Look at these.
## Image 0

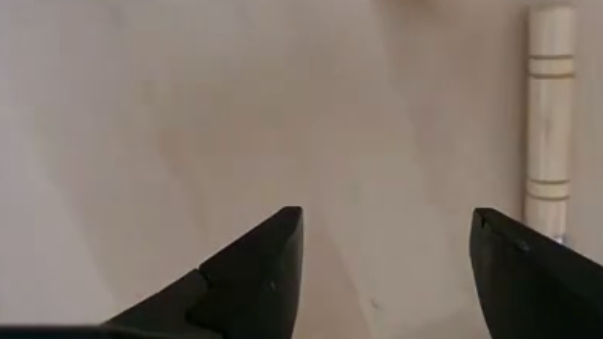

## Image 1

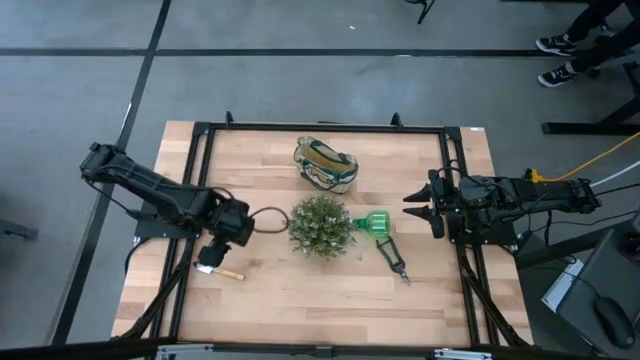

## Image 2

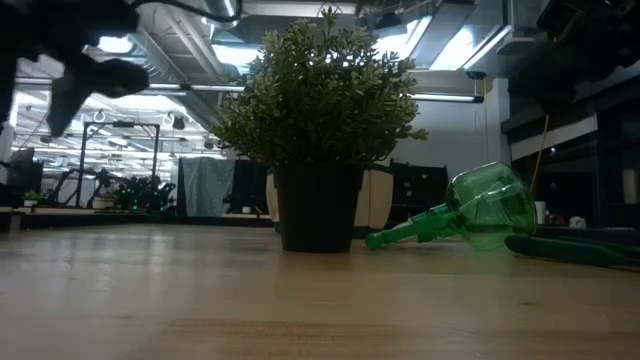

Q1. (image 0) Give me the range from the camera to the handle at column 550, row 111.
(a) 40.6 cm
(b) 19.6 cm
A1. (b)

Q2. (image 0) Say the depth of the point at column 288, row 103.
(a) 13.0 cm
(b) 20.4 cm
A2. (b)

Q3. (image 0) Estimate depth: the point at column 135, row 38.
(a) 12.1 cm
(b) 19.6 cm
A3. (b)

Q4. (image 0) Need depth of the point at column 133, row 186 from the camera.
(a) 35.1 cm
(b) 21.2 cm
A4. (b)

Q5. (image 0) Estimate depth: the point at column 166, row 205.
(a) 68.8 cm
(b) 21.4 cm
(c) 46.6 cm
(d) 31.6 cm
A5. (b)

